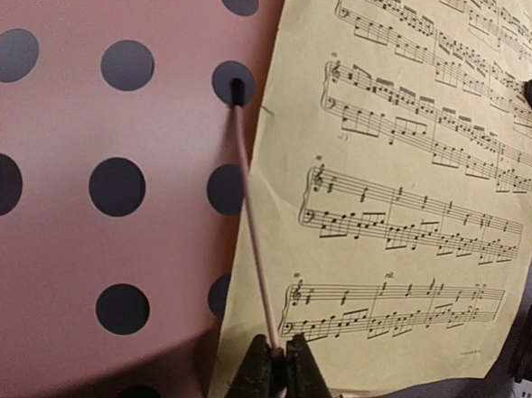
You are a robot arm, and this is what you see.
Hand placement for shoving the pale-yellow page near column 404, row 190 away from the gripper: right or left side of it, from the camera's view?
left
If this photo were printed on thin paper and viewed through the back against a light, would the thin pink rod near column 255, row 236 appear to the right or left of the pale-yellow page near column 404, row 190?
right
